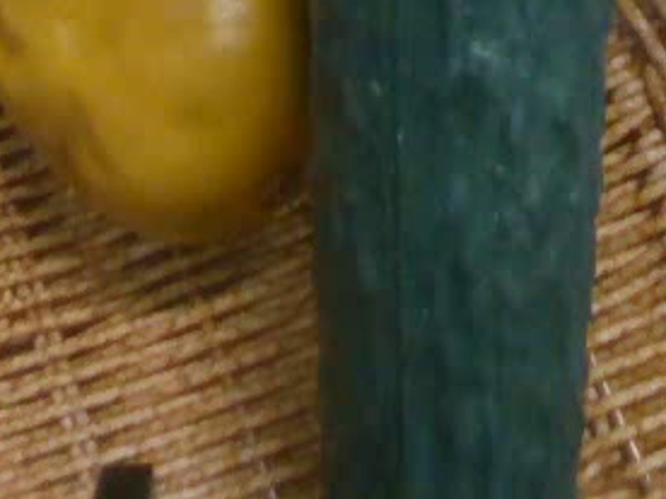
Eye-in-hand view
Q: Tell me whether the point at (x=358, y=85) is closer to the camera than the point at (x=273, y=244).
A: yes
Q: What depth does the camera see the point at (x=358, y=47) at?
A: about 189 millimeters
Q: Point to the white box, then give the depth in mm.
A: can't see any white box
